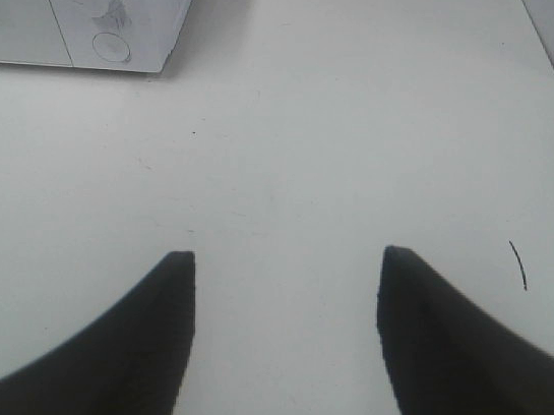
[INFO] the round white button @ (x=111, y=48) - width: 0.035 m.
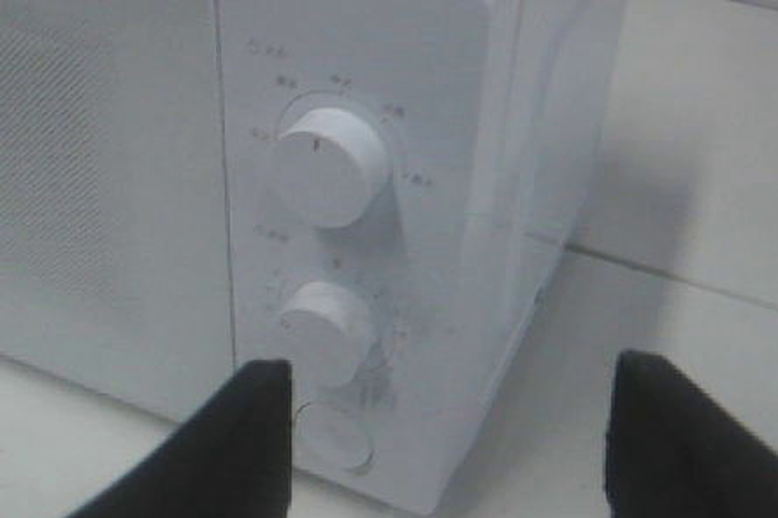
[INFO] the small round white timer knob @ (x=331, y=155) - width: 0.038 m.
